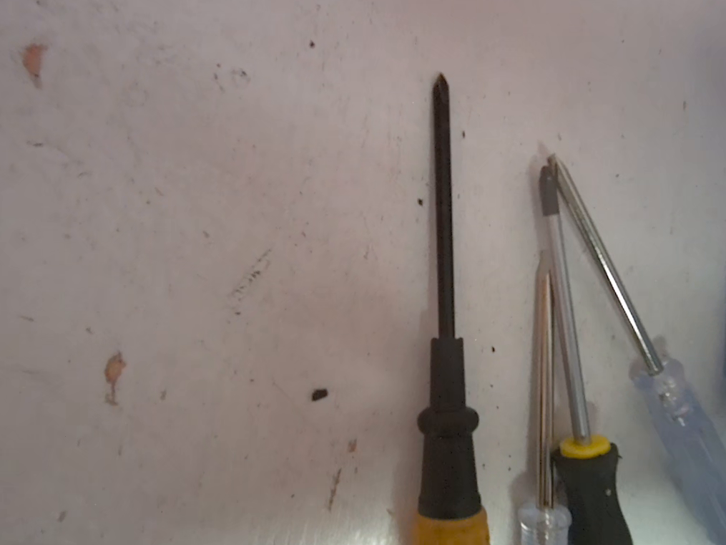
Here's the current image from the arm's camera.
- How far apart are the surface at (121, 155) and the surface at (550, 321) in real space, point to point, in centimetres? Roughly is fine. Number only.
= 11
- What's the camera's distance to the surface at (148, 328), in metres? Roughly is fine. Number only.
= 0.12
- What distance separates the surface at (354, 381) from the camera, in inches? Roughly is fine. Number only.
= 5
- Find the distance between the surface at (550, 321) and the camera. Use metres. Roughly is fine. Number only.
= 0.14
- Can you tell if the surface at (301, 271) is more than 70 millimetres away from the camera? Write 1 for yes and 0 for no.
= 1
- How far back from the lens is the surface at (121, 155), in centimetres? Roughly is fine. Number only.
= 12
